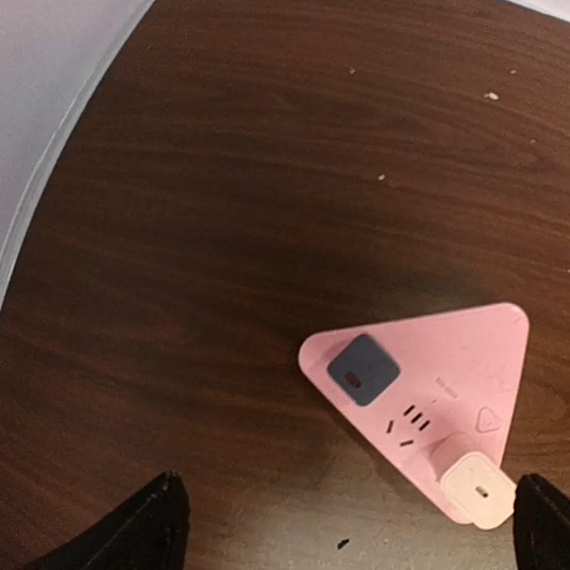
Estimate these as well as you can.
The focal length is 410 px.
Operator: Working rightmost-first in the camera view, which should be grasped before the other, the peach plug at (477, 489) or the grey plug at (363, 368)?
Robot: The peach plug.
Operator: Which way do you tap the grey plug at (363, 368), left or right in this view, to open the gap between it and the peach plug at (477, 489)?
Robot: Left.
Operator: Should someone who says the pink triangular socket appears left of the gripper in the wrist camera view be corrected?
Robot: Yes.
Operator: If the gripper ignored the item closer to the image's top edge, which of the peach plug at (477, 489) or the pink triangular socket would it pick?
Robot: The peach plug.
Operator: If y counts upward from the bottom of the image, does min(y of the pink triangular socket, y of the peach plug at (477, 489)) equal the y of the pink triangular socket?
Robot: No.
